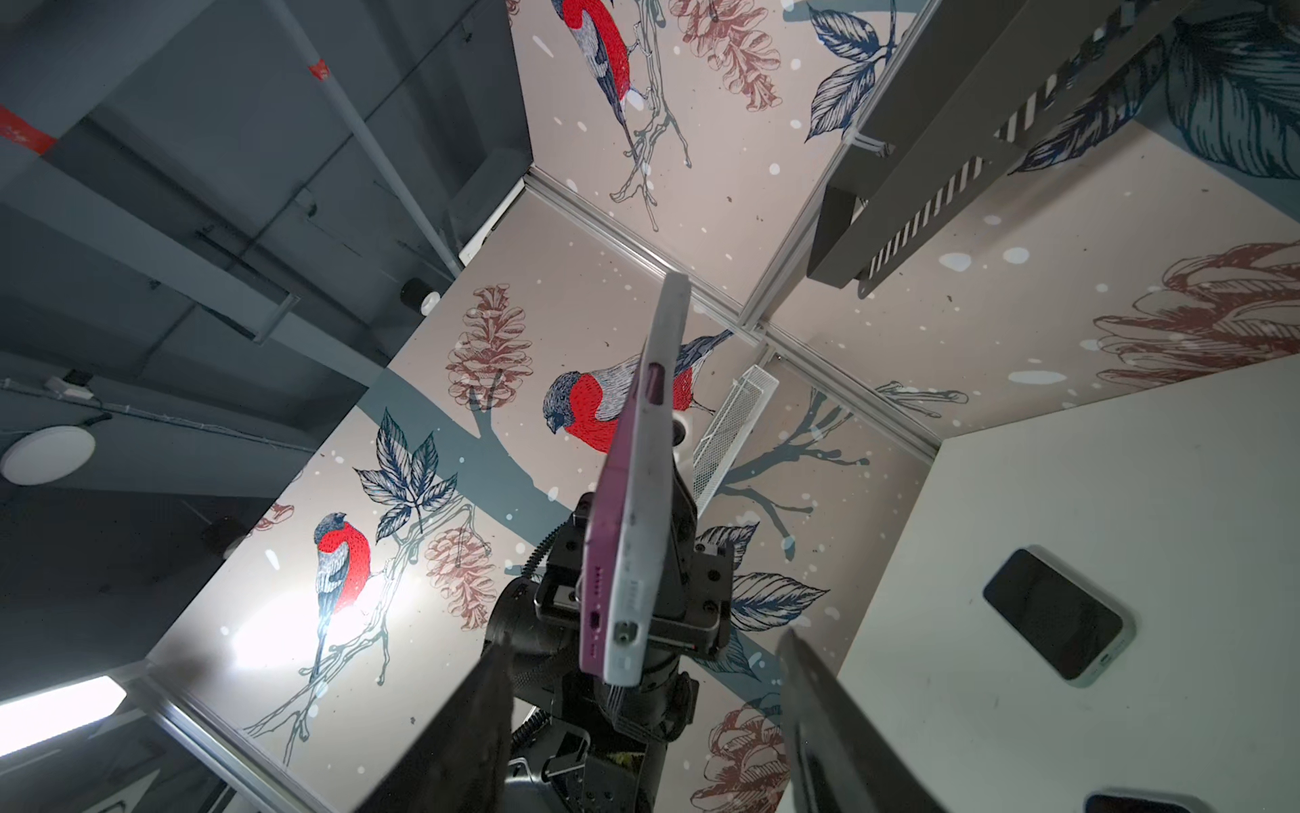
the black slotted basket at (914, 177) depth: 31.6 centimeters
max dimension of the dark-screened phone at (1055, 613): 13.6 centimeters
gripper opening for the dark-screened phone at (1055, 613): 7.1 centimeters
farther one between the cased phone at (654, 393) and the white table at (1161, 492): the white table
depth at the dark-screened phone at (1055, 613): 45.1 centimeters
